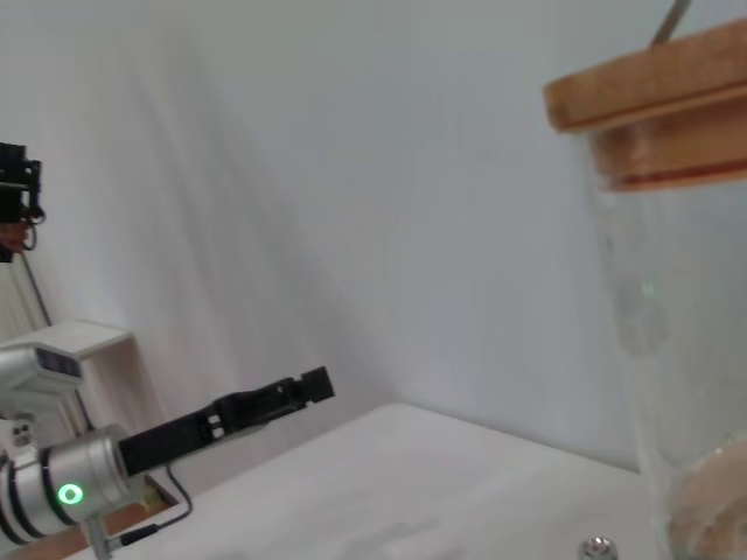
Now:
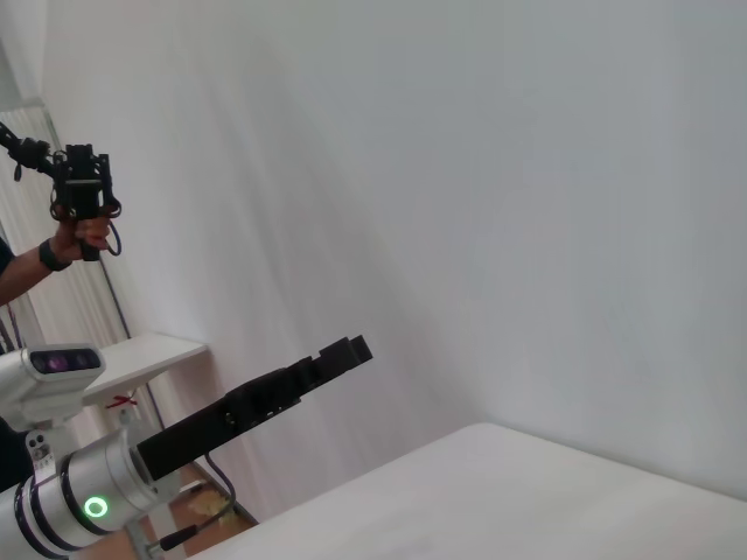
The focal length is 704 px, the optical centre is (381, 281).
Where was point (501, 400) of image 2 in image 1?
[411, 381]
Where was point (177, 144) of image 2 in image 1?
[98, 129]
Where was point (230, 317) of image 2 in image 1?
[154, 304]
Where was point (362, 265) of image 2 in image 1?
[282, 253]
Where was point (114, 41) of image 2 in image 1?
[32, 23]
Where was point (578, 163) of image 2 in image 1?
[474, 162]
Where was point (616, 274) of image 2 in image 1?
[508, 264]
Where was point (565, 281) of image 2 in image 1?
[465, 270]
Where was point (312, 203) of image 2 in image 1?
[233, 192]
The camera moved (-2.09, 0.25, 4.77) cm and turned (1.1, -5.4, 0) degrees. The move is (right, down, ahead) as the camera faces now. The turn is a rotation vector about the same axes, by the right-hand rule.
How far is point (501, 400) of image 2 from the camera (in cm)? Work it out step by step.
Same point in image 1: (411, 381)
Lens distortion: small
Corrected for the turn = (411, 381) rotated by (-1.1, 5.4, 0) degrees = (478, 396)
Parallax in x = 478 - 501 = -23 px
Pixels from centre = 478 - 381 = 97 px
Depth = (focal length * move right - pixels from centre * move ahead) / parallax = (704 * (-2.09) - 97 * 4.77) / (-23) = (-1471.36 - 462.69) / (-23) = -1934.05 / (-23) = 84.1 cm
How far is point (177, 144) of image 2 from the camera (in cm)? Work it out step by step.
Same point in image 1: (98, 129)
Lens distortion: small
Corrected for the turn = (98, 129) rotated by (-1.1, 5.4, 0) degrees = (173, 148)
Parallax in x = 173 - 177 = -4 px, too small to triangulate
Estimated depth: about 155.8 cm
